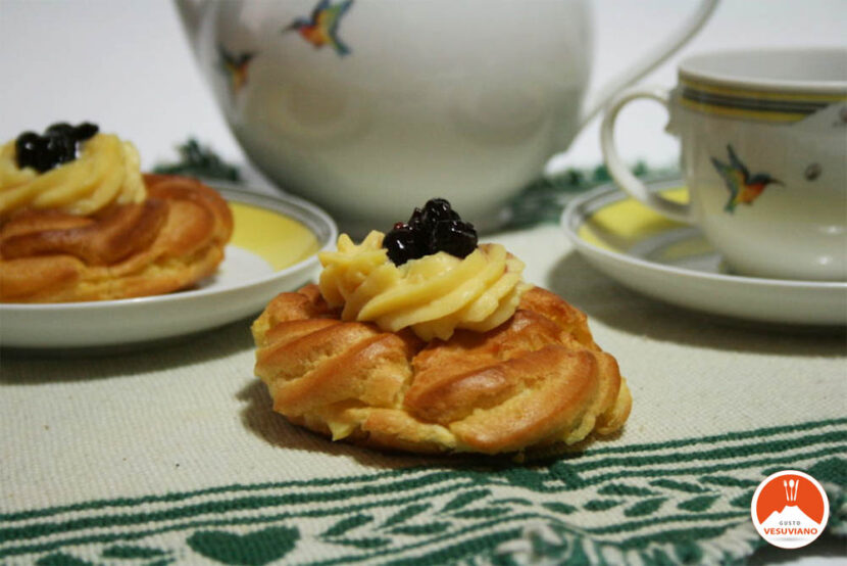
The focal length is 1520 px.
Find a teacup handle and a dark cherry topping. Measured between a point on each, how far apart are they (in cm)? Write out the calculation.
Teacup handle: pixel (624, 170), depth ≈ 50.9 cm
Dark cherry topping: pixel (430, 234), depth ≈ 38.2 cm
Difference across the image ≈ 7.0 cm
Depth difference = 50.9 - 38.2 = 12.7 cm
Distance = sqrt(difference across the image^2 + depth difference^2) = sqrt(7.0^2 + 12.7^2) = 14.5 cm
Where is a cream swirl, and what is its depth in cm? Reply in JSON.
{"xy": [422, 288], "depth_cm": 37.0}
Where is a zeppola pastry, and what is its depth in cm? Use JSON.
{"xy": [434, 349], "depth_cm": 37.1}
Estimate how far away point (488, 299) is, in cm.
37.2
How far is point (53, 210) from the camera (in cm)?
43.9
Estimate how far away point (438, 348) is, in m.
0.37
